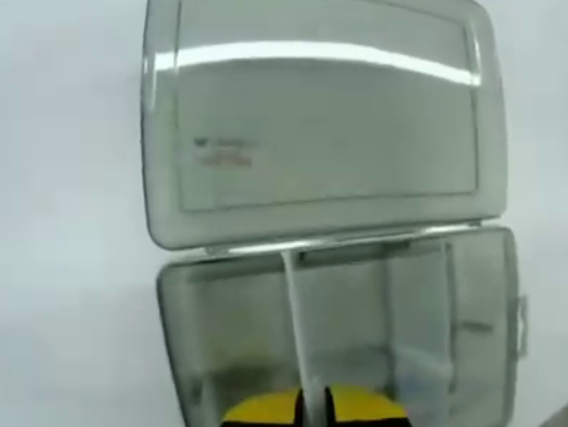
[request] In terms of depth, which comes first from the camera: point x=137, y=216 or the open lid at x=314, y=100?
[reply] open lid at x=314, y=100
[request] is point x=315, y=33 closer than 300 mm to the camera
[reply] yep
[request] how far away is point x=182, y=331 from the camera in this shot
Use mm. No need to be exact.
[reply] 141
